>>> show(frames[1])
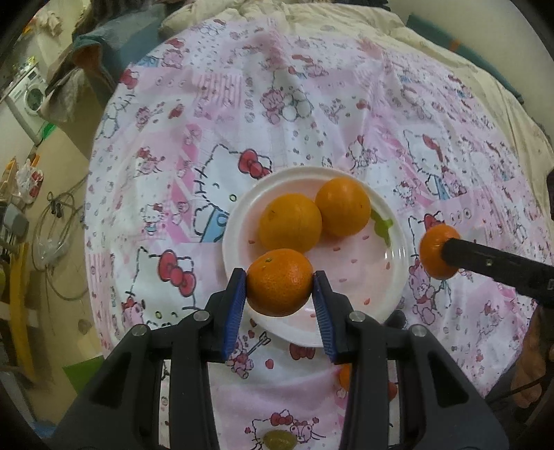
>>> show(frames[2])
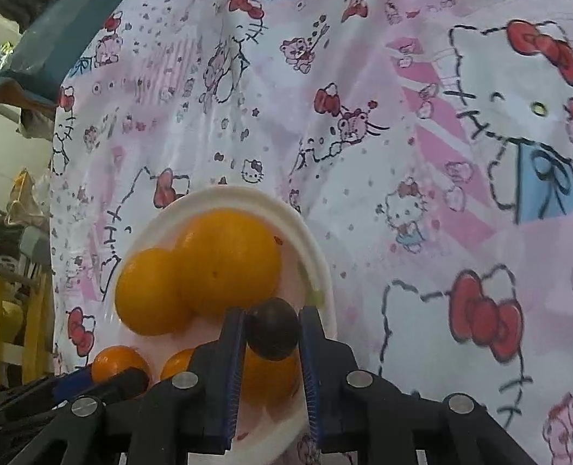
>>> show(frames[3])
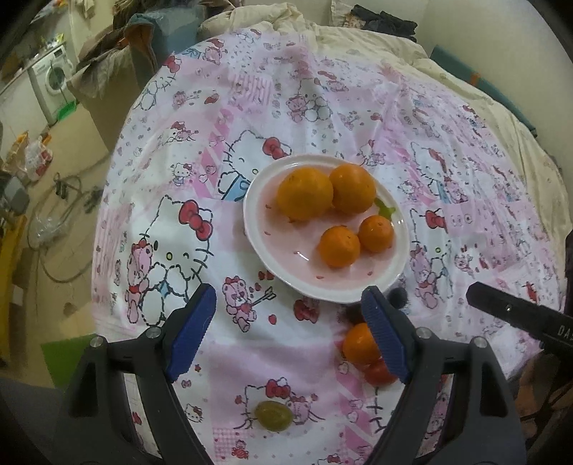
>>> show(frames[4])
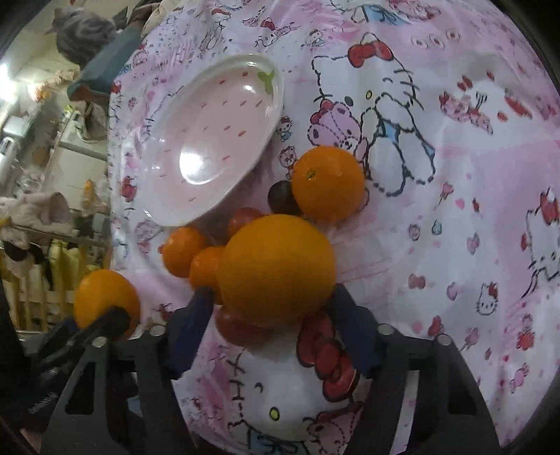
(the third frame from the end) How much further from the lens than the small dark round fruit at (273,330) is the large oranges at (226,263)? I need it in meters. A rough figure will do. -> 0.06
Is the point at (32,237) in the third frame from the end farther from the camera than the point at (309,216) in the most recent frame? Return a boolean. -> True
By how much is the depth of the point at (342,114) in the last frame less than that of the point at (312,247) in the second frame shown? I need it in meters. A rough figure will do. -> 0.05
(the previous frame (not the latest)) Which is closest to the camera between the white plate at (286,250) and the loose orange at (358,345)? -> loose orange
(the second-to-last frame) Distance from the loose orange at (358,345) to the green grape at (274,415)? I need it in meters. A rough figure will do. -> 0.10
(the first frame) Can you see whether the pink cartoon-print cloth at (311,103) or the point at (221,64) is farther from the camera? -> point at (221,64)
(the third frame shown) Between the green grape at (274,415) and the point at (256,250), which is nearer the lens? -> green grape at (274,415)
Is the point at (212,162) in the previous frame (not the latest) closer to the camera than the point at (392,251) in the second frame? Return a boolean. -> False
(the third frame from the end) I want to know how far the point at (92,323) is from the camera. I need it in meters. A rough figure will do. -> 0.27
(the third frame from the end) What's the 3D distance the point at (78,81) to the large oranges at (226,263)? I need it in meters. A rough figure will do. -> 0.41
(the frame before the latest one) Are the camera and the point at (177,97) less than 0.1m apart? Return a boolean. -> False
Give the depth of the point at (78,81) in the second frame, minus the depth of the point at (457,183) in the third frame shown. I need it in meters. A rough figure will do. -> 0.05
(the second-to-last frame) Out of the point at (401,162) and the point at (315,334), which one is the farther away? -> point at (401,162)
